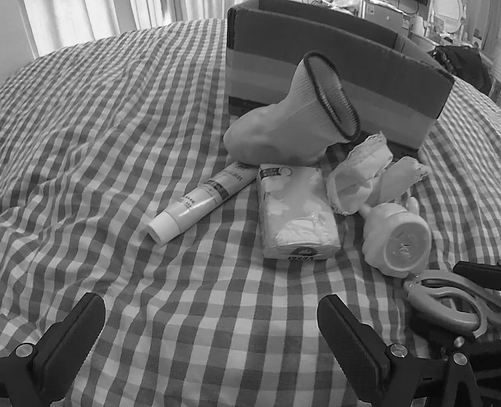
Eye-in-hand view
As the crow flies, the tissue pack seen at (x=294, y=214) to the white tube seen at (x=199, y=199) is 7.0 centimeters.
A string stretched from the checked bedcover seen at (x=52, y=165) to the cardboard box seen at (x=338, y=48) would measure 29.4 centimeters.
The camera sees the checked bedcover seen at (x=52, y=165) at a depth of 20.9 centimeters.
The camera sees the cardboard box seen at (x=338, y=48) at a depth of 18.0 centimeters.
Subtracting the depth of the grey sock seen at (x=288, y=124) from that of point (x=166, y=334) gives -5.4 centimeters.
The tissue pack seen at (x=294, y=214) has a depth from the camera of 17.3 centimeters.
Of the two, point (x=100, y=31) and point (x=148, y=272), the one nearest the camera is point (x=148, y=272).
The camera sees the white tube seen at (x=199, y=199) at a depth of 19.0 centimeters.
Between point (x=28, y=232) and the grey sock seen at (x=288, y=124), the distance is 23.9 centimeters.
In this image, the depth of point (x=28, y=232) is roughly 16.7 centimeters.
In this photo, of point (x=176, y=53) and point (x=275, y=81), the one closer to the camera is point (x=275, y=81).
